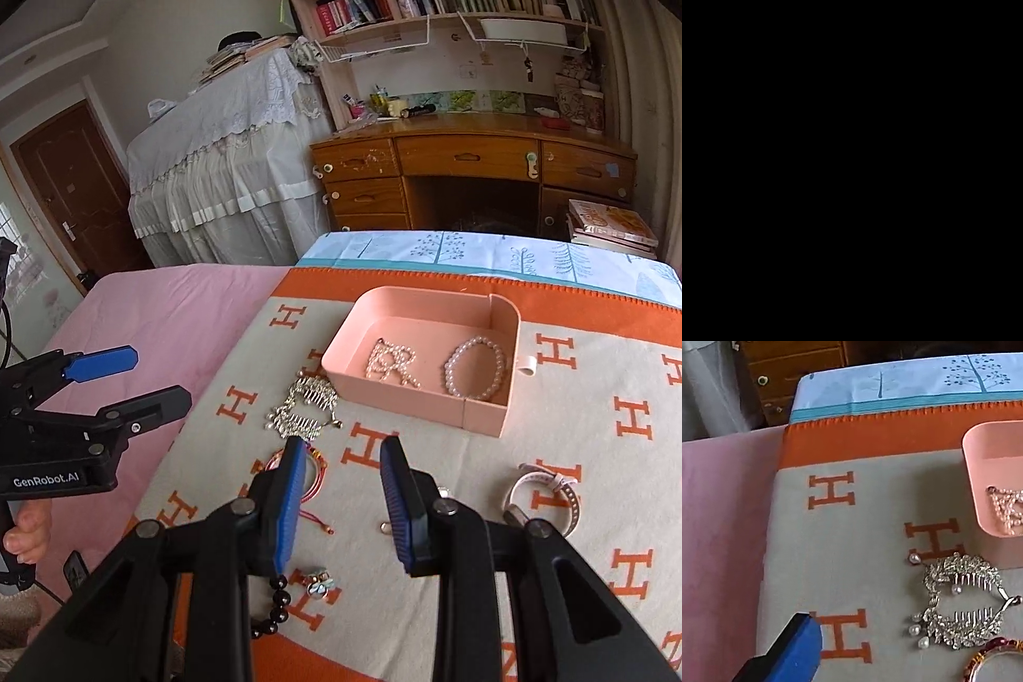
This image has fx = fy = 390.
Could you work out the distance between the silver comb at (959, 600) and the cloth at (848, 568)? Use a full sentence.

A string stretched from the silver comb at (959, 600) to the cloth at (848, 568) would measure 9.5 centimeters.

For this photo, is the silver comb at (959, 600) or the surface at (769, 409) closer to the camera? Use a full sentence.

Of the silver comb at (959, 600) and the surface at (769, 409), the one in front from the camera's view is the silver comb at (959, 600).

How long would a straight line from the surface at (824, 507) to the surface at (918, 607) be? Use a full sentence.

Going straight from the surface at (824, 507) to the surface at (918, 607) covers 13.7 centimeters.

